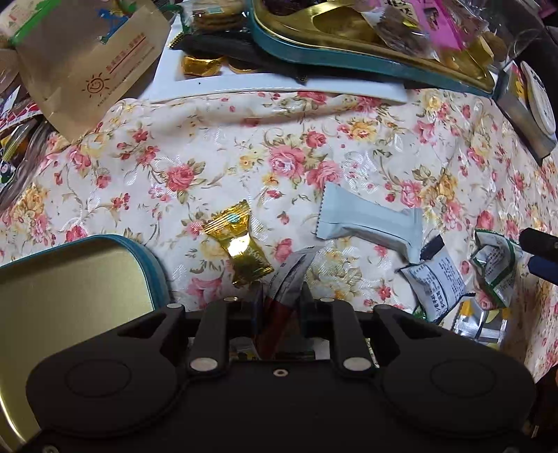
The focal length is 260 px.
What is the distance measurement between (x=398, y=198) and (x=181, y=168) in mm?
173

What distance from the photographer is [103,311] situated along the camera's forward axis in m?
0.158

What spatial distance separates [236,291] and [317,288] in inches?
2.20

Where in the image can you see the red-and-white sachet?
(284,278)

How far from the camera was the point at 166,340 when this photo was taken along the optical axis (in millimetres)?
70

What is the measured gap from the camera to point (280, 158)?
194mm

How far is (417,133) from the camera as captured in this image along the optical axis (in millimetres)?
205

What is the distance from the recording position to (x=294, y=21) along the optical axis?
144mm

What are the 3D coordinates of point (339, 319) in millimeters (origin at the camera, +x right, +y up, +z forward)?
(21, -33, 87)

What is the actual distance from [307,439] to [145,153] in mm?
204

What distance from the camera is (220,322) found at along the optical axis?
0.083 meters

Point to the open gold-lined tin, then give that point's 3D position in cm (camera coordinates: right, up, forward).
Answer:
[70, 296], at (-17.4, -5.7, 15.6)

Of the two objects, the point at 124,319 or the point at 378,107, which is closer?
the point at 124,319

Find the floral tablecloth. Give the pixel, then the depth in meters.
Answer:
(243, 156), 0.191 meters

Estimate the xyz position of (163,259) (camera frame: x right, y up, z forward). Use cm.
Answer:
(-8.5, -2.3, 17.2)

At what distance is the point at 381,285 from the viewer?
0.180m

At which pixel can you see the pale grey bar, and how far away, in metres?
[369, 223], 0.167 metres

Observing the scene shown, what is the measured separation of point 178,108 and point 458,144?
0.836ft

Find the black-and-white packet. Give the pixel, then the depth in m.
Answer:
(435,282), 0.162 m

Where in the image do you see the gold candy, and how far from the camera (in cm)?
(241, 244), 17.6 cm

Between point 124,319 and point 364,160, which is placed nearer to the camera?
point 124,319

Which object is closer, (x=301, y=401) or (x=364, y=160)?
(x=301, y=401)

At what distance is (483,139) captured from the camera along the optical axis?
0.212 meters
